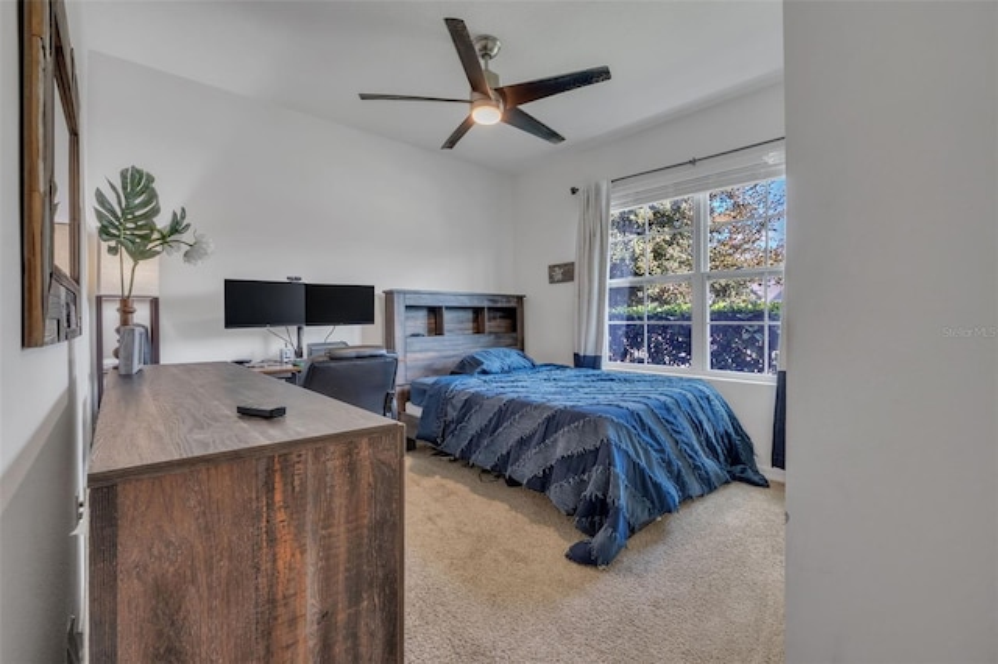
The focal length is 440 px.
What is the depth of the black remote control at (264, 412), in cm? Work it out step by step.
Edge pixels: (236, 411), (286, 412)
Real span across the view ~ 10.2 cm
Apparent span = sqrt((286 - 236)**2 + (412 - 411)**2) = 50 px
Distance = focal length * real span / apparent span = 440 * 10.2 / 50 = 89.8 cm
